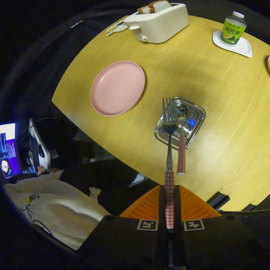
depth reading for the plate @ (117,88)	0.37 meters
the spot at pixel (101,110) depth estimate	0.40 meters
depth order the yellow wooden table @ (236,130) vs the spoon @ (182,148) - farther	The yellow wooden table
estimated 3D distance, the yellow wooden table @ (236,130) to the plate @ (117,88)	0.38 meters
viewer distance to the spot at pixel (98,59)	0.41 meters
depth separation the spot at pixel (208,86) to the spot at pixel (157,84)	0.06 meters
